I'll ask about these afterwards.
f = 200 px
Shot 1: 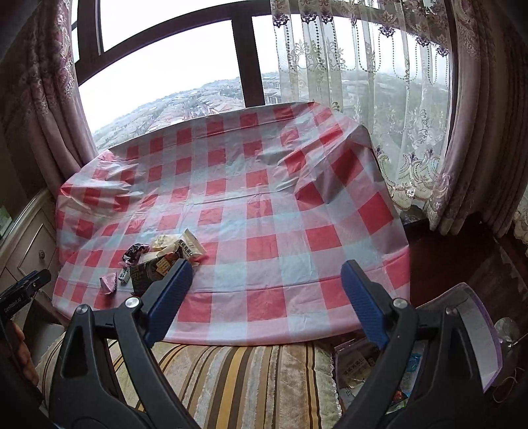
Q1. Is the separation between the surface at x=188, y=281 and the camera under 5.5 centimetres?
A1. No

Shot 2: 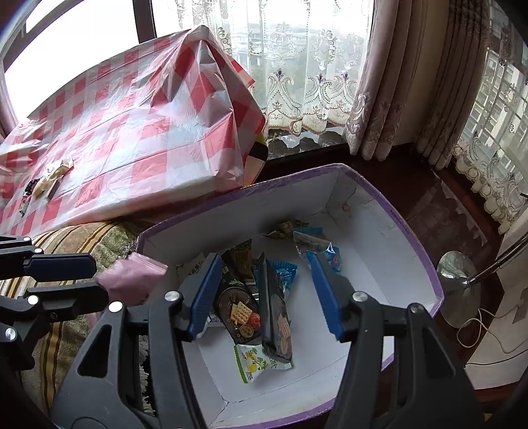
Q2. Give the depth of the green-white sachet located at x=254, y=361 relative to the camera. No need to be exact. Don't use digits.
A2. Twenty centimetres

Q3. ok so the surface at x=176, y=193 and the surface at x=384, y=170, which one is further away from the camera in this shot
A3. The surface at x=384, y=170

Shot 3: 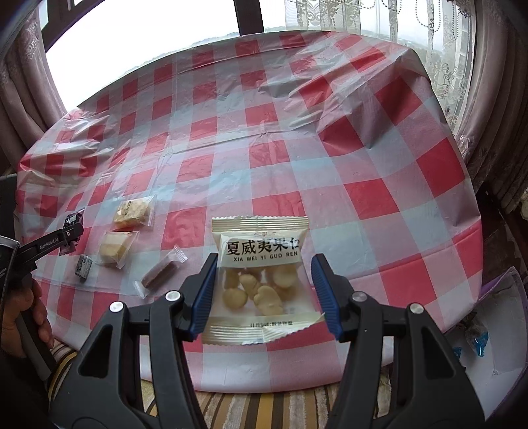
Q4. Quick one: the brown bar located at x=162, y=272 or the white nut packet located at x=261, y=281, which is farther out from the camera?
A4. The brown bar

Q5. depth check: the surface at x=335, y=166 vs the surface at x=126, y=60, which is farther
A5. The surface at x=126, y=60

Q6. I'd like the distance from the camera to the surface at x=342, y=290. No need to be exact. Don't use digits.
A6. Eight centimetres

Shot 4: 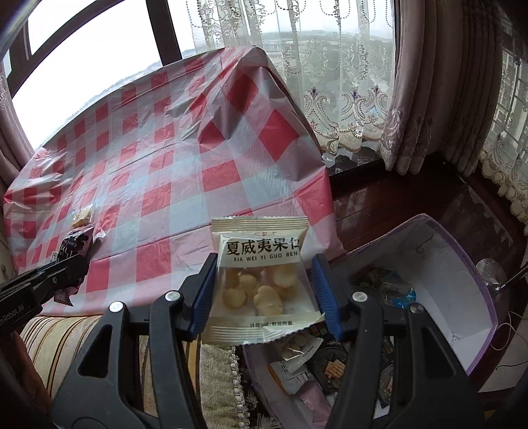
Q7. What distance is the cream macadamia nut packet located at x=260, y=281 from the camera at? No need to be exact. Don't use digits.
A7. Ten centimetres

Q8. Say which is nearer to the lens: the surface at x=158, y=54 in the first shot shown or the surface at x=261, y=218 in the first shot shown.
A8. The surface at x=261, y=218 in the first shot shown

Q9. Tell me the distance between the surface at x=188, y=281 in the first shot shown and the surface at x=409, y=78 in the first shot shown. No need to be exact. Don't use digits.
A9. Ninety-eight centimetres

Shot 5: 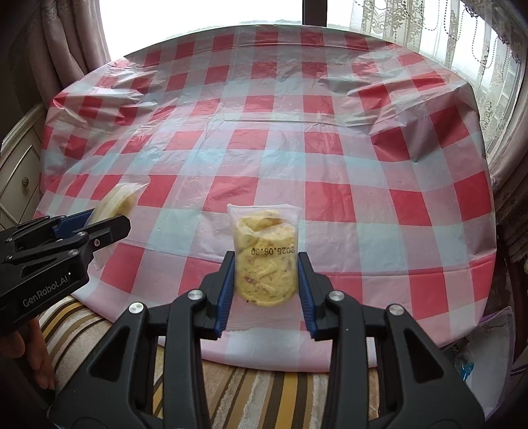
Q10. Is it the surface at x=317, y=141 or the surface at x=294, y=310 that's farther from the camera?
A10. The surface at x=317, y=141

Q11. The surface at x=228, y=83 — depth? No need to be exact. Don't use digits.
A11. Thirty-nine centimetres

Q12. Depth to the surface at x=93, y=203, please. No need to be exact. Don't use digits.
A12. Twenty-four centimetres

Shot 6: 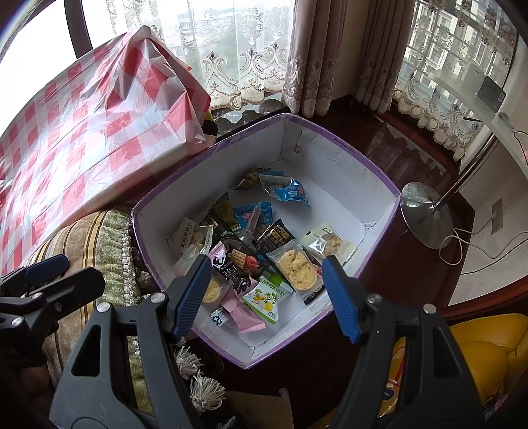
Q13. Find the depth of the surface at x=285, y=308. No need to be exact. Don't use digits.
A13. Twenty-seven centimetres

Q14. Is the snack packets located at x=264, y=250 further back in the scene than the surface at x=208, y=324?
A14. Yes

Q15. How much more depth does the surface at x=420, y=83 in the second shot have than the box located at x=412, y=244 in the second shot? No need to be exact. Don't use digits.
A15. Fifty-three centimetres

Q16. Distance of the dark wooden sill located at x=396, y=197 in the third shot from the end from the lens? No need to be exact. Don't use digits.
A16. One hundred one centimetres

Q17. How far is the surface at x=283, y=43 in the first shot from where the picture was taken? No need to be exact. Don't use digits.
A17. Fifty-seven centimetres

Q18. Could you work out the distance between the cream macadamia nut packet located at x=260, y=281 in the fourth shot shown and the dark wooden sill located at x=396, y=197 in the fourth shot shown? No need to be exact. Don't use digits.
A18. One hundred eighteen centimetres

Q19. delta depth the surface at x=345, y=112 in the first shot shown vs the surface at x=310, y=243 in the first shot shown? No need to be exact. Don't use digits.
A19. Thirty-four centimetres

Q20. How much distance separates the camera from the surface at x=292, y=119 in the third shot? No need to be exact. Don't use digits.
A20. Thirty-three centimetres

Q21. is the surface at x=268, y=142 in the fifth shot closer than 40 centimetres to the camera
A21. Yes

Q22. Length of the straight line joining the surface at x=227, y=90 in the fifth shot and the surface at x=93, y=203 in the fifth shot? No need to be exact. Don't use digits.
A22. Thirty-four centimetres

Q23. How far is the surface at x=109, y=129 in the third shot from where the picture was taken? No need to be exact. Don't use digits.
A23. Forty centimetres

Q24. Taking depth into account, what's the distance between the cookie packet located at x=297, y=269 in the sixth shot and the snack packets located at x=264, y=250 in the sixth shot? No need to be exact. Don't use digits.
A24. Five centimetres

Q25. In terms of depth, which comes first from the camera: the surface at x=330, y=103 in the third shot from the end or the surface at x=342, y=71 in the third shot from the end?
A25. The surface at x=342, y=71 in the third shot from the end

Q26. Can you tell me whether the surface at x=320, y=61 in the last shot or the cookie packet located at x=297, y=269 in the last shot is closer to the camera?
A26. The cookie packet located at x=297, y=269 in the last shot

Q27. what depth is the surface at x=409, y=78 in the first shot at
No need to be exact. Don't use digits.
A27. Fifty-seven centimetres

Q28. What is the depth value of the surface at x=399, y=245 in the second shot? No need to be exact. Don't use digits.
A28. Twenty-three centimetres

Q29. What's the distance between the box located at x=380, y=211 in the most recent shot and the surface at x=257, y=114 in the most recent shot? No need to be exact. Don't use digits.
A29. One hundred centimetres

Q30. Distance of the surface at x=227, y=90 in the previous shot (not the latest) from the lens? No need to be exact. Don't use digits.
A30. Thirty-eight centimetres

